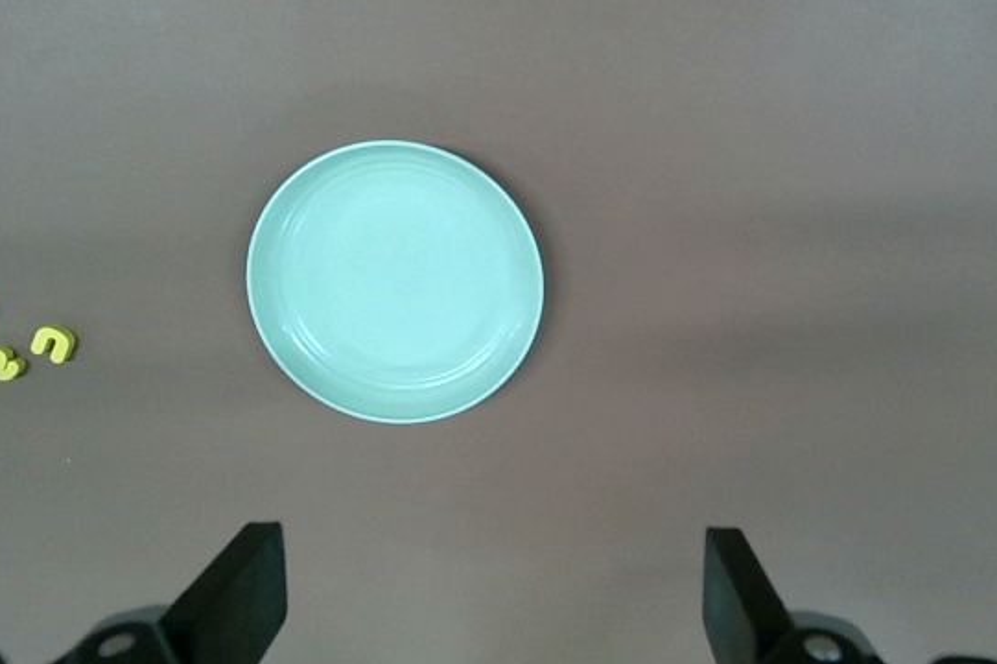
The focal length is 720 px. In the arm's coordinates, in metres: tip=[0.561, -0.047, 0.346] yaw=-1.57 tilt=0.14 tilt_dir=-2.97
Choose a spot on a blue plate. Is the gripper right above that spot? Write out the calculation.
Blue plate: at (398, 272)
Where the gripper would land: (515, 249)
Offset right in the picture ≈ -0.082 m
Offset up in the picture ≈ -0.017 m
Picture right, in the arm's axes = (cos(yaw), sin(yaw)) = (cos(-1.57), sin(-1.57)) = (0.001, -1.000)
Picture up, in the arm's axes = (-sin(yaw), cos(yaw)) = (1.000, 0.001)
Move = offset right × picture right + offset up × picture up = -0.082 × (0.001, -1.000) + (-0.017) × (1.000, 0.001) = (-0.017, 0.082) m
Target = tip + move = (0.561, -0.047) + (-0.017, 0.082) = (0.544, 0.035) m
Length of the move = √((-0.017)² + 0.082²) = 0.084 m
Lined up (within 0.02 m)? 0.084 ≥ 0.02, so no
